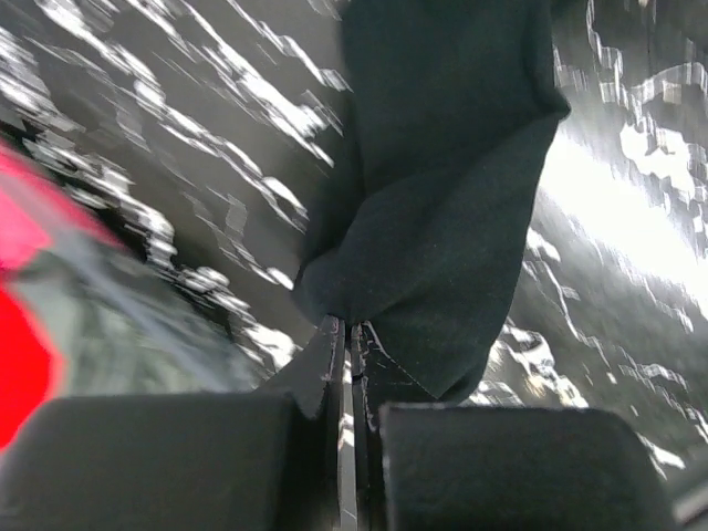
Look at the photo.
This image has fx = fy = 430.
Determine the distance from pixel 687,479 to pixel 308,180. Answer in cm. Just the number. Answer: 36.2
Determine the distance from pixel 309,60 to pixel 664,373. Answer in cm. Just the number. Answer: 34.4
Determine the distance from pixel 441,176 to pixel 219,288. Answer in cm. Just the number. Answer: 21.8
